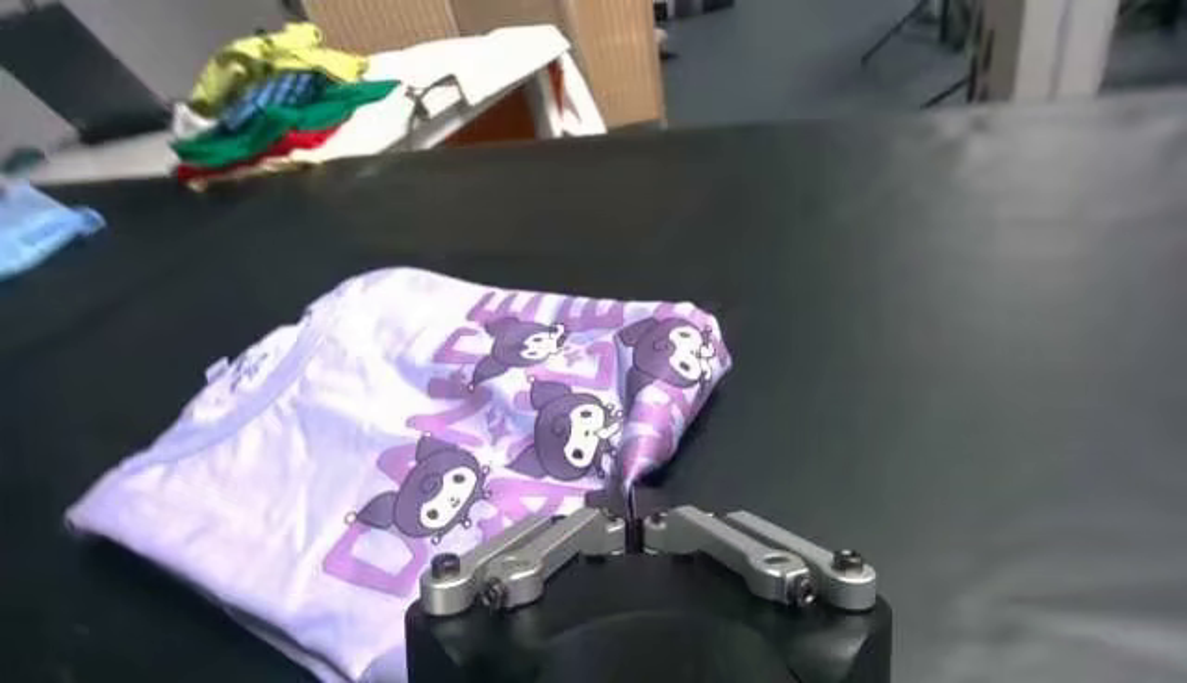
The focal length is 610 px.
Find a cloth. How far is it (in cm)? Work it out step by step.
Position in the image: (219, 147)
Endpoints: (182, 161), (396, 81)
Span in the image = √((396 − 182)² + (161 − 81)²) = 228 px
Real span ≈ 32.4 cm
Distance = focal length × real span / span in the image = 610 × 32.4 / 228 = 86.7 cm
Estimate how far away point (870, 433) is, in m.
0.238
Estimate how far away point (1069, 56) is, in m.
0.929
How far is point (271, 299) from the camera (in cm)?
47.7
